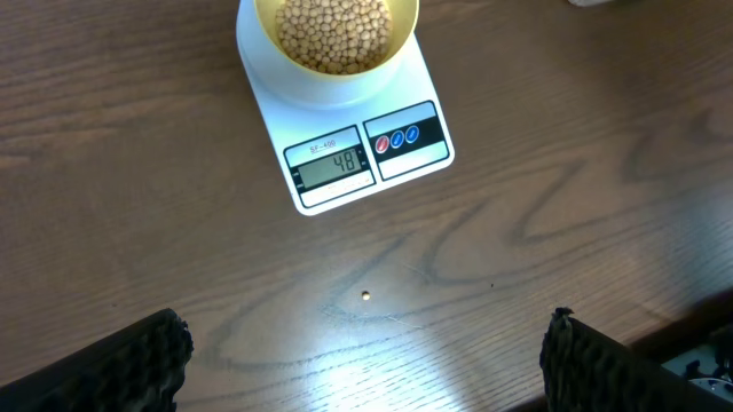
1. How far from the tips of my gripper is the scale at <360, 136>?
10 inches
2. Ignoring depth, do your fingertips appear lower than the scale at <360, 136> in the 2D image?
yes
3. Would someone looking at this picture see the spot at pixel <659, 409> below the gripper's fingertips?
yes
